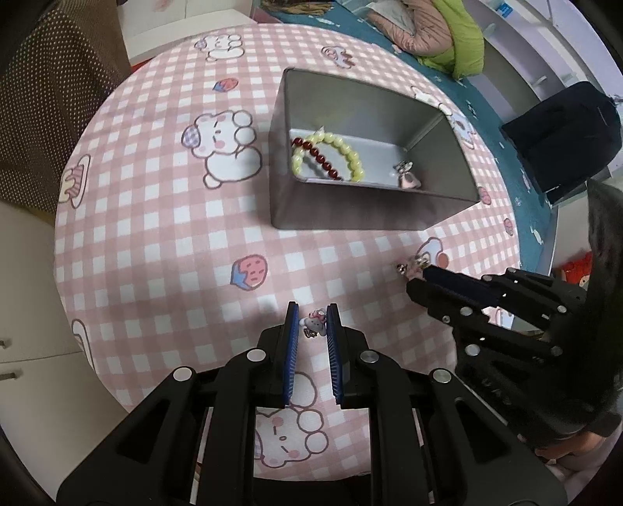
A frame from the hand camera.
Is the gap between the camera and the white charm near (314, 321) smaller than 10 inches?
Yes.
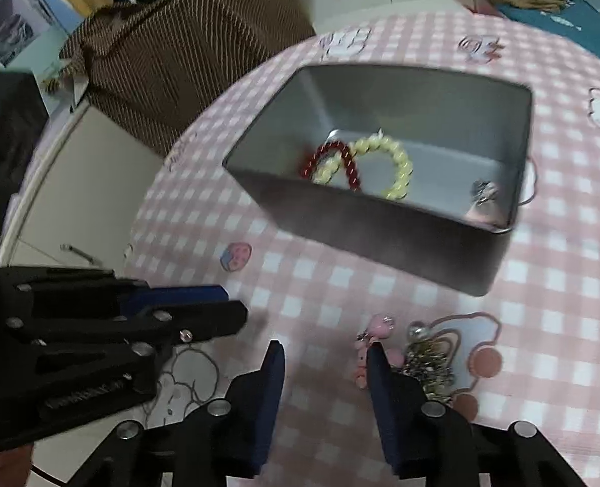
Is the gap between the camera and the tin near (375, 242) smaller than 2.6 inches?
No.
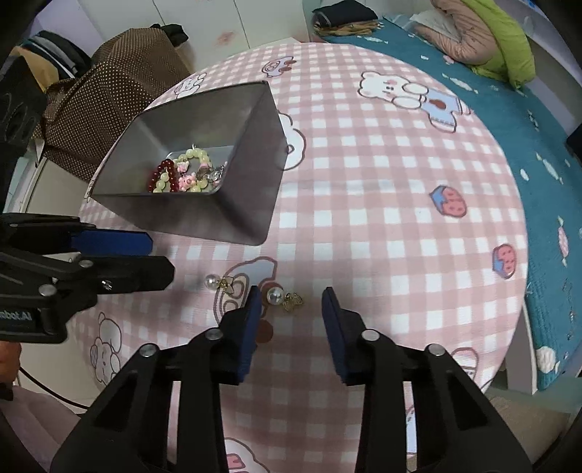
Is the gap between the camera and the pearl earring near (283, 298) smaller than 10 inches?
Yes.
